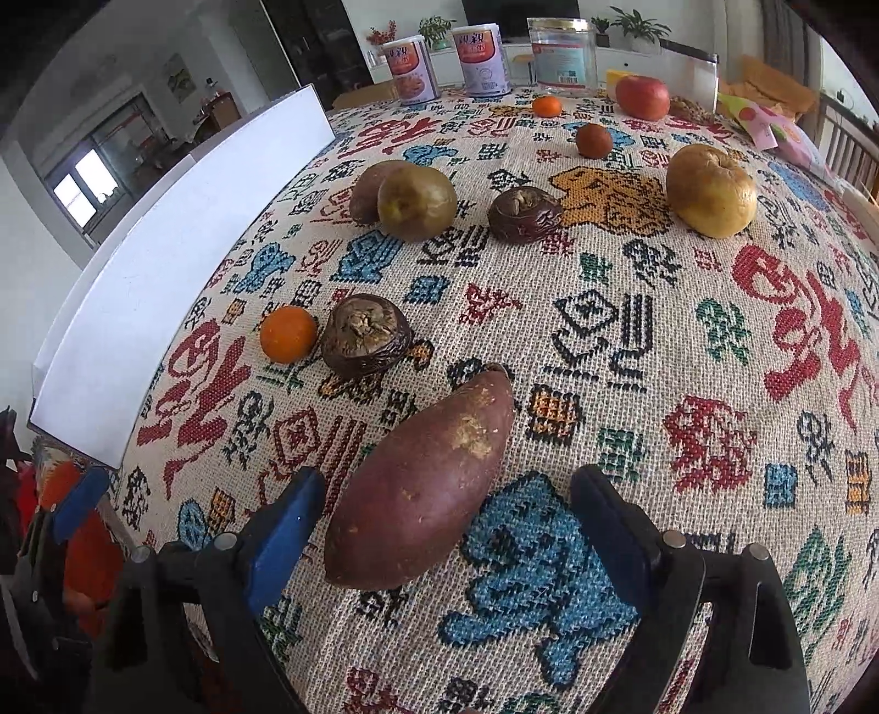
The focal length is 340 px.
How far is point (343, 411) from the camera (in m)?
0.15
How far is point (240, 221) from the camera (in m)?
0.28
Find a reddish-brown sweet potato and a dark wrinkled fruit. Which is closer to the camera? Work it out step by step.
Reddish-brown sweet potato: pixel (429, 484), depth ≈ 9.5 cm
Dark wrinkled fruit: pixel (366, 335), depth ≈ 14.2 cm
Depths: 9.5 < 14.2
Closer: reddish-brown sweet potato
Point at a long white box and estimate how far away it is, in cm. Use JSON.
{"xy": [165, 286], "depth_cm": 21.4}
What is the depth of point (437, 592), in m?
0.10
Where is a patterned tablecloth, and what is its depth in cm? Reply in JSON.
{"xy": [605, 341], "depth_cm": 13.9}
